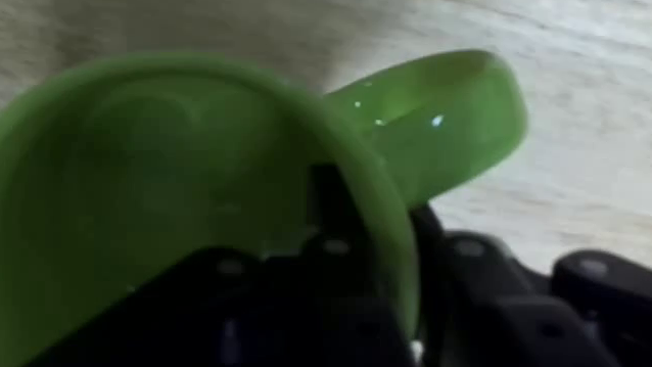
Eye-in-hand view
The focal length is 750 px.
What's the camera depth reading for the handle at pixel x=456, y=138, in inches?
About 6.3 inches
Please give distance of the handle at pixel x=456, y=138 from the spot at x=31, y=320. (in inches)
About 4.2 inches
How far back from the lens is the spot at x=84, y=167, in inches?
About 8.0 inches
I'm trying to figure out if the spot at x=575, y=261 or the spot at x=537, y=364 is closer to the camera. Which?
The spot at x=537, y=364
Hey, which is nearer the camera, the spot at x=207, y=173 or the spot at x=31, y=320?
The spot at x=31, y=320
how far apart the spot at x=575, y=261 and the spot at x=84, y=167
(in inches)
About 5.2 inches
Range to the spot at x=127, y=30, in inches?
About 8.8 inches
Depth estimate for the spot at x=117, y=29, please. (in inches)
About 8.8 inches
